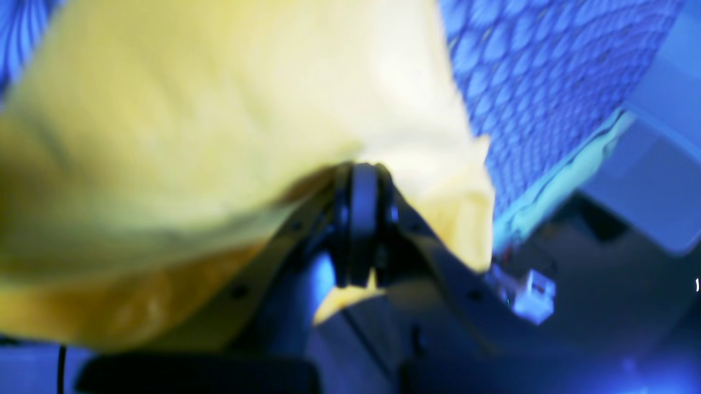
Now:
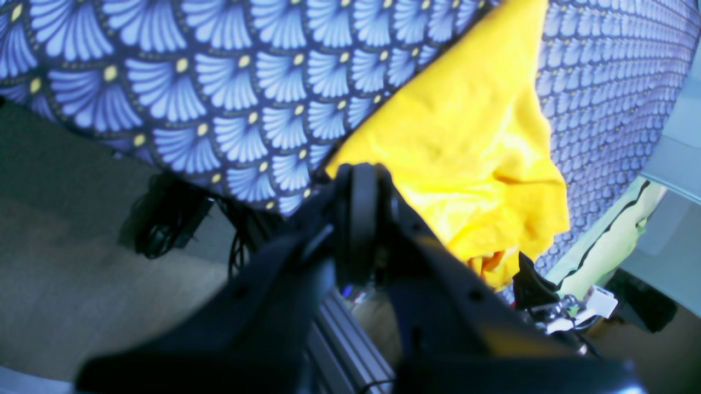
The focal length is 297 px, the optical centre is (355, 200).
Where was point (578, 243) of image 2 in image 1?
[533, 185]
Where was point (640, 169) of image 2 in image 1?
[621, 100]
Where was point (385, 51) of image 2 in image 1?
out of view
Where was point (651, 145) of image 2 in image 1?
[641, 70]
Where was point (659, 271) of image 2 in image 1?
[615, 191]
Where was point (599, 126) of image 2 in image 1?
[581, 56]
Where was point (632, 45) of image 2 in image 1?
out of view
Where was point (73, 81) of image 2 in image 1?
out of view
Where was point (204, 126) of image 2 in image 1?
out of view
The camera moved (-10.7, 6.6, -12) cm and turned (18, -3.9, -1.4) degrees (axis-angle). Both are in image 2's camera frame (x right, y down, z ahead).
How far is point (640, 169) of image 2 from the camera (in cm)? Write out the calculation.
Match in image 1: (621, 100)
Lens distortion: small
With the camera's turn undone = (621, 100) rotated by (-18, 3.9, 1.4) degrees = (646, 200)
Disparity in y = 200 − 169 = 31 px
Pixels from centre = 200 − 200 = 0 px
Depth = (focal length × move down − pixels from centre × move ahead) ÷ disparity = (297 × 6.6 − 0 × (-12)) ÷ 31 = (1960.2 − 0) ÷ 31 = 1960.2 ÷ 31 = 63.2 cm
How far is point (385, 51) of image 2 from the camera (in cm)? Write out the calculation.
Match in image 1: out of view, so can't triangulate
Estimated depth ≈ 18.3 cm
